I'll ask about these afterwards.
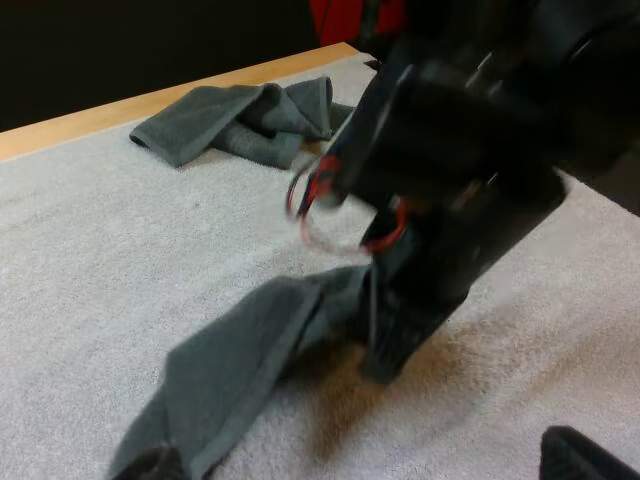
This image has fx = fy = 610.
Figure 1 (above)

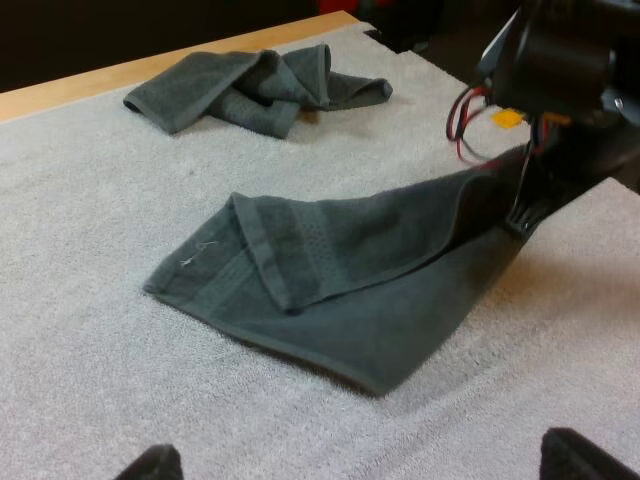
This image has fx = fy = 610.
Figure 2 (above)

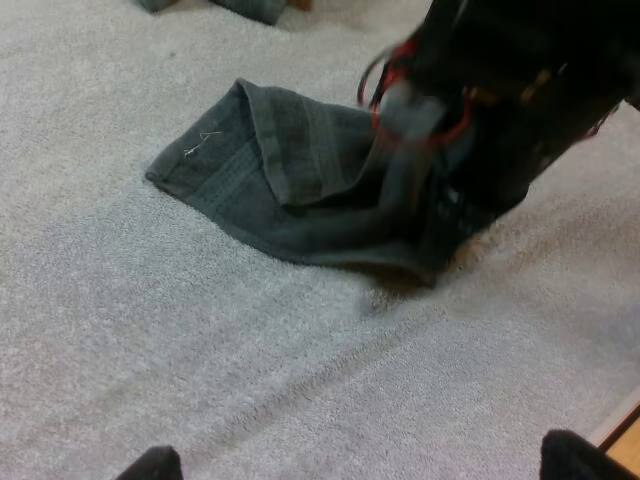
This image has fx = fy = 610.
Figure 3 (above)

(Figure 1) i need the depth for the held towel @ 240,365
roughly 0.446 metres

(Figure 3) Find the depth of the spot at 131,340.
roughly 0.377 metres

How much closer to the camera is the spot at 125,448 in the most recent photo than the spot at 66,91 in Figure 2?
0.290 metres

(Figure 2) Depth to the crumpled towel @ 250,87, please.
roughly 0.654 metres

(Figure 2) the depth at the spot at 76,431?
roughly 0.389 metres

